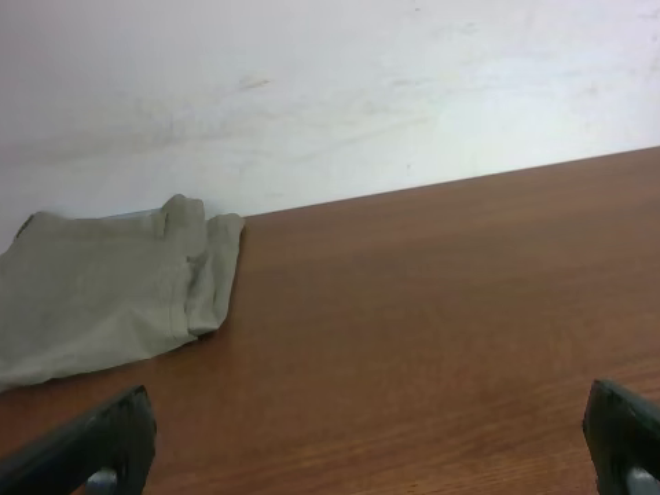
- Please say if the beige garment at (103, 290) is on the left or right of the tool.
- Left.
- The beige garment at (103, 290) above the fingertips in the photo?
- Yes.
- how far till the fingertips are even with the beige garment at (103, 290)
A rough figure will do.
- 12 inches.
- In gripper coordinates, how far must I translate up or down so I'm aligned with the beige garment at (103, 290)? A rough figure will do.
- Down 6 inches.
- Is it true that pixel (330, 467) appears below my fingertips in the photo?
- Yes.
